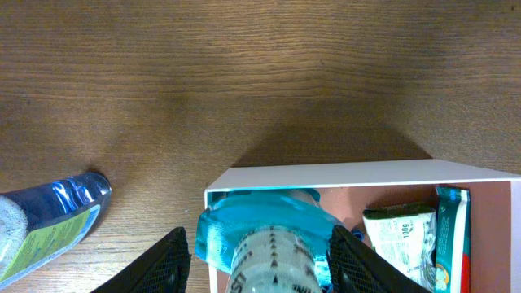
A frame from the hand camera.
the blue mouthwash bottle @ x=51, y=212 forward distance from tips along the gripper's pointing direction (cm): 8.2
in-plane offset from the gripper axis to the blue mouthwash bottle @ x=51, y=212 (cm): 15.5 left; 5.6 down
